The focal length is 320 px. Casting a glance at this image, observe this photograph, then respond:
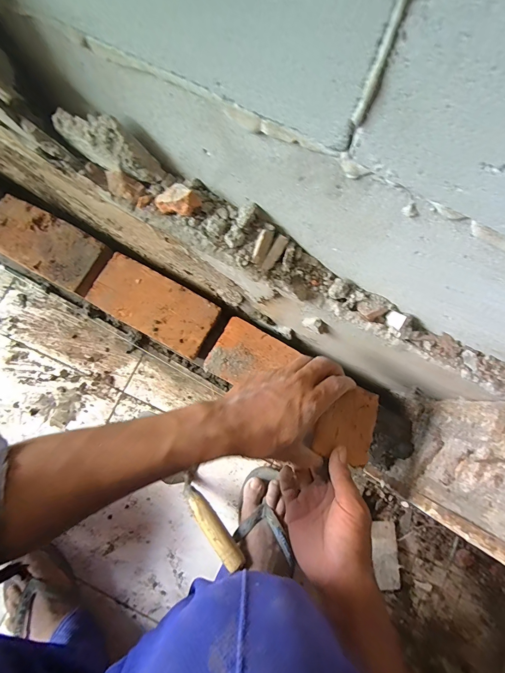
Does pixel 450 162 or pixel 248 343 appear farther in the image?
pixel 248 343

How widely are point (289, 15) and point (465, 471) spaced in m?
0.397

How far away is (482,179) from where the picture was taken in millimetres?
162

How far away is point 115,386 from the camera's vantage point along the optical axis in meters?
0.593

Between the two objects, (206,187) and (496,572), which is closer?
(206,187)

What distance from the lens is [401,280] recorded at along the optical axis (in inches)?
11.10

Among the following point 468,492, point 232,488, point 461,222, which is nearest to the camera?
point 461,222

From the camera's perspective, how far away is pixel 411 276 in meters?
0.270

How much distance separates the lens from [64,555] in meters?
0.539

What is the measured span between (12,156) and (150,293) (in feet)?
0.802

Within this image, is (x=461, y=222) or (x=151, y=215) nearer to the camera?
(x=461, y=222)

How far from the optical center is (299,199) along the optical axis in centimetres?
25.3

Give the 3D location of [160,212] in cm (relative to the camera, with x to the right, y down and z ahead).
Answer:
(-9.0, -12.1, 31.3)

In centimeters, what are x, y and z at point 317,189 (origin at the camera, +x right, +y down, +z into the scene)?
(4.7, -10.6, 23.3)

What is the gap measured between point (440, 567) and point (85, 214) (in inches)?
33.09

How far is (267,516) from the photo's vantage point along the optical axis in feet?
1.680

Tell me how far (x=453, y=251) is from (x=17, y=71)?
37.6 cm

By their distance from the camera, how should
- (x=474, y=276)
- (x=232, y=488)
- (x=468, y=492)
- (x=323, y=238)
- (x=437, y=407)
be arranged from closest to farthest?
(x=474, y=276), (x=323, y=238), (x=468, y=492), (x=437, y=407), (x=232, y=488)

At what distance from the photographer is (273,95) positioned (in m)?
0.183

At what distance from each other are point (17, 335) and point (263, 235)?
558 mm

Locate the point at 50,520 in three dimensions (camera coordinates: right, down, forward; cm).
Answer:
(-15.0, 13.6, 23.7)

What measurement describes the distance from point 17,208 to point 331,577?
26.14 inches

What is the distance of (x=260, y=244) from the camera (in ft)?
0.993
